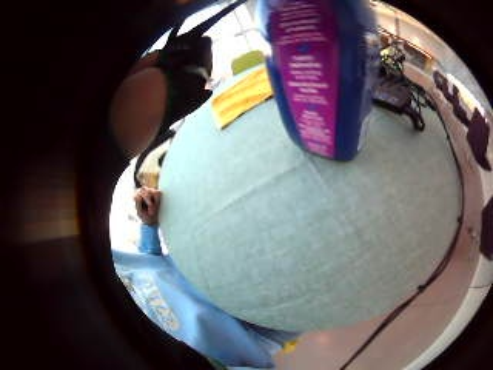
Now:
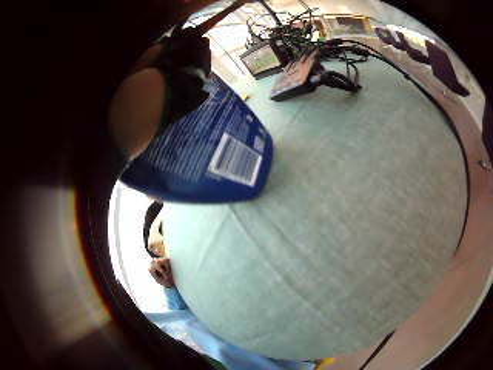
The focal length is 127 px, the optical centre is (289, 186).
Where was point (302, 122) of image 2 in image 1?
[382, 127]
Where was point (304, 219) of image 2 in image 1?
[379, 192]
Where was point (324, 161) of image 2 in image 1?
[395, 161]
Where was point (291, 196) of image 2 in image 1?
[372, 173]
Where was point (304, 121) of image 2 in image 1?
[383, 126]
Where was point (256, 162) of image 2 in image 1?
[362, 136]
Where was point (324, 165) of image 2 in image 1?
[395, 164]
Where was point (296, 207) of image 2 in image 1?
[375, 182]
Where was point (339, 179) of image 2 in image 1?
[402, 177]
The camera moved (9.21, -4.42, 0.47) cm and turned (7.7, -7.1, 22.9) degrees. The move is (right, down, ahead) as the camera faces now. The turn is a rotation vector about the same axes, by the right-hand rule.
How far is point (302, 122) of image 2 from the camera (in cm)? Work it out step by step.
Same point in image 1: (382, 127)
Lens distortion: too large to triangulate
Estimated depth ≈ 12.3 cm
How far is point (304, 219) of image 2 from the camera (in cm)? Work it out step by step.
Same point in image 1: (379, 192)
Lens distortion: too large to triangulate
Estimated depth ≈ 9.2 cm
